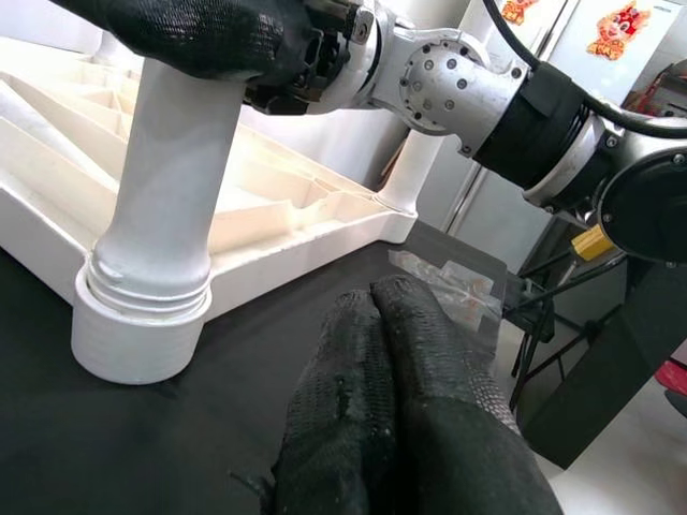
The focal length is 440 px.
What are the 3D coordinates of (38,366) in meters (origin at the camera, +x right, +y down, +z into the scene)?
(-0.141, 0.048, 0.201)

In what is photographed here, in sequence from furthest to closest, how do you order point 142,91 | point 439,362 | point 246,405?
point 246,405
point 142,91
point 439,362

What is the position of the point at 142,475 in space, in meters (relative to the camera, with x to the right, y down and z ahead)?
(-0.081, 0.085, 0.175)

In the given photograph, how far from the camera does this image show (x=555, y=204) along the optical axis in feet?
0.830

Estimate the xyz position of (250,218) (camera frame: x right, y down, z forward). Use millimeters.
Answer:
(-72, -32, 330)

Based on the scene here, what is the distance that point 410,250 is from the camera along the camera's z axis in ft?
1.834

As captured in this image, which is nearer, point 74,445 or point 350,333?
point 350,333

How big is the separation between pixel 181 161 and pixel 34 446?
0.403ft

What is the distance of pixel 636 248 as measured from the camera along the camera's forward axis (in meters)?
0.241

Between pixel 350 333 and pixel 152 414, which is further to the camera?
pixel 152 414

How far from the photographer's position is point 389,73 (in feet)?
0.810

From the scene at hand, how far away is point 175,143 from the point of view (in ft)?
0.550

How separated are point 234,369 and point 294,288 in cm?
11.7

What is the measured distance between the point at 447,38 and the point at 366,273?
249 mm

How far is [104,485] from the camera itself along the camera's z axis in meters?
0.166

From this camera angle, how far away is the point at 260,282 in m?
0.304

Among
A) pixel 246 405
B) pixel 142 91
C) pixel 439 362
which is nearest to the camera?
pixel 439 362

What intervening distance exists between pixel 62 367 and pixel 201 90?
14.5 centimetres

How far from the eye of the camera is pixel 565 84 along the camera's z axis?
0.227 m

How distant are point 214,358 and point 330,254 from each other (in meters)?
0.177

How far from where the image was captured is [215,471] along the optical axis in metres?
0.188

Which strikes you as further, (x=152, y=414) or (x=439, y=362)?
(x=152, y=414)

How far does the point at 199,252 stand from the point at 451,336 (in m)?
0.159
